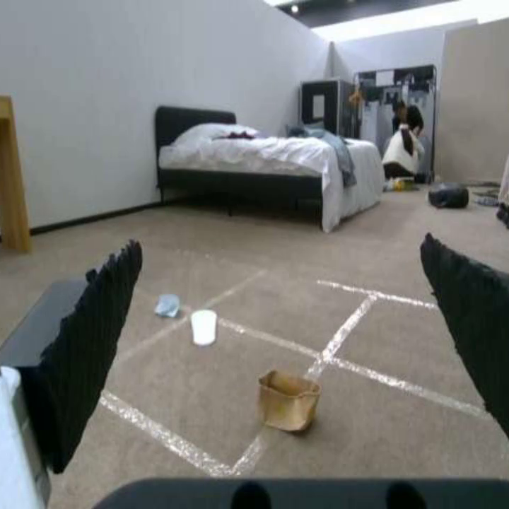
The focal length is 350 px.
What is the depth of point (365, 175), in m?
3.520
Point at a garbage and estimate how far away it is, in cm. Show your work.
Pixel: (289, 398)
Endpoints: (259, 394), (315, 410)
Apparent size = √((315 - 259)² + (410 - 394)²) = 58 px
Physical size ≈ 15.3 cm
Depth = focal length × physical size / apparent size = 350 × 15.3 / 58 = 92.3 cm
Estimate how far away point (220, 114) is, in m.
4.672
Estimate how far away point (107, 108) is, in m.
3.297
